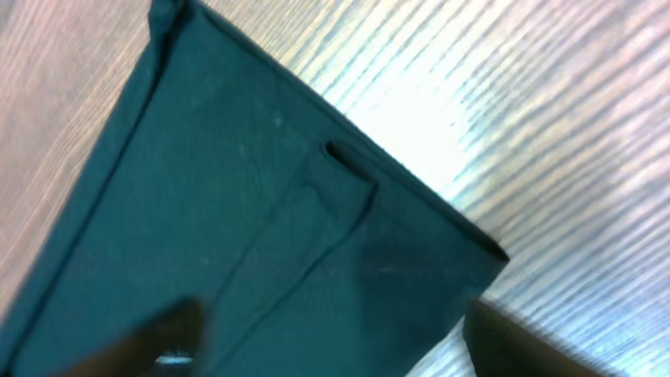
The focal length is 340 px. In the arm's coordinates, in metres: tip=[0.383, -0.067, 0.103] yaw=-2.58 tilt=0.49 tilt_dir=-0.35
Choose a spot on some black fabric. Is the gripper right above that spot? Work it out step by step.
Black fabric: pixel (243, 207)
Going straight down, the gripper lands at: (392, 237)
Gap right in the picture ≈ -0.103 m
Gap up in the picture ≈ 0.014 m
Picture right, in the arm's axes = (cos(yaw), sin(yaw)) = (cos(-2.58), sin(-2.58)) = (-0.846, -0.533)
Picture up, in the arm's axes = (-sin(yaw), cos(yaw)) = (0.533, -0.846)
Move = gap right × picture right + gap up × picture up = -0.103 × (-0.846, -0.533) + 0.014 × (0.533, -0.846) = (0.095, 0.043) m
Target = tip + move = (0.383, -0.067) + (0.095, 0.043) = (0.478, -0.024) m
Distance to move = √(0.095² + 0.043²) = 0.104 m
Lined up (within 0.02 m)? 0.104 ≥ 0.02, so no
